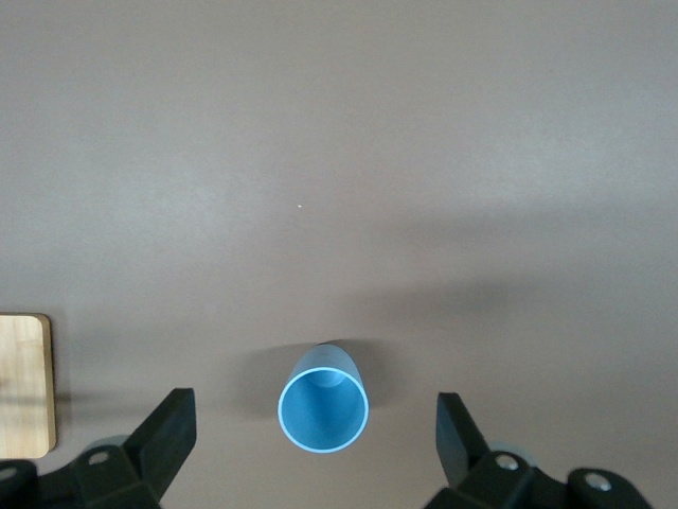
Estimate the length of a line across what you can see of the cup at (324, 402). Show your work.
Real size ≈ 8.3 cm
Edges: (292, 370), (358, 436)
Apparent size = sqrt((358 - 292)^2 + (436 - 370)^2) = 93 px
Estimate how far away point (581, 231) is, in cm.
45.5
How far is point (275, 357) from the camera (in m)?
0.458
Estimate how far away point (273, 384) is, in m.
0.461
